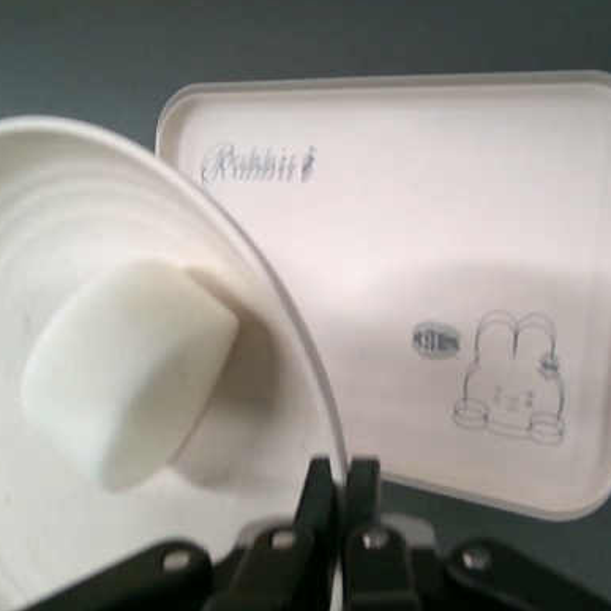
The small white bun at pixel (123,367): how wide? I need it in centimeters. 5.2 centimeters
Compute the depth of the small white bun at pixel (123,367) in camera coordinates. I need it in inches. 5.7 inches
